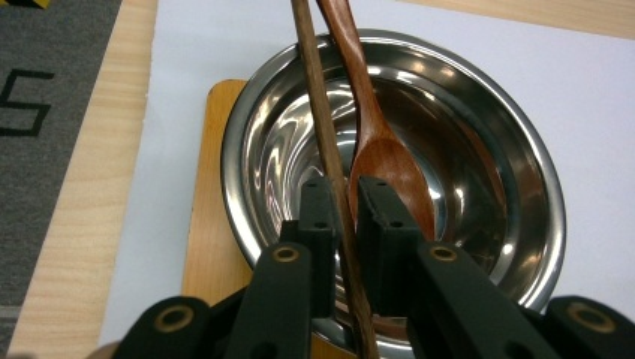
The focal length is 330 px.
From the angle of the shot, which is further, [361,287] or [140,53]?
[140,53]

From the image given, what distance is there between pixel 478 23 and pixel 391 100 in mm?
144

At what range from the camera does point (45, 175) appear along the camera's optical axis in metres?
0.769

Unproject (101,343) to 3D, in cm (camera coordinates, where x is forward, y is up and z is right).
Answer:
(12.7, -6.5, -8.5)

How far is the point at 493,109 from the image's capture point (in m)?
0.149

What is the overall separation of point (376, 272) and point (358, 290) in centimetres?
1.3

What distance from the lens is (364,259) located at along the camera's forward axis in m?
0.086

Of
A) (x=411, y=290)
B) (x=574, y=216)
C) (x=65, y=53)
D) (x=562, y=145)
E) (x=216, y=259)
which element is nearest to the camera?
(x=411, y=290)

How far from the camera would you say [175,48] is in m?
0.187

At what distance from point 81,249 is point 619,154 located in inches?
12.99

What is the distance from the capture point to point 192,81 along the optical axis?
18.0cm

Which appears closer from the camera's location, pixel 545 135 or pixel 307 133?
pixel 307 133

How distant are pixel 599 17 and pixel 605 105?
0.498ft

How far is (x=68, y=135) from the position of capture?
816 millimetres

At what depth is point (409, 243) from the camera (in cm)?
7.4

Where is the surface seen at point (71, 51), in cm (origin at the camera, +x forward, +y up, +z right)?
(91.1, 36.4, -69.5)

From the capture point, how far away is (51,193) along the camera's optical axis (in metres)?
0.756

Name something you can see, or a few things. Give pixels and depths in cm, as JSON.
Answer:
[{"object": "steel bowl", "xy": [478, 127], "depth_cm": 15.4}, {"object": "thin wooden chopstick", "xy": [322, 127], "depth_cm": 9.7}]
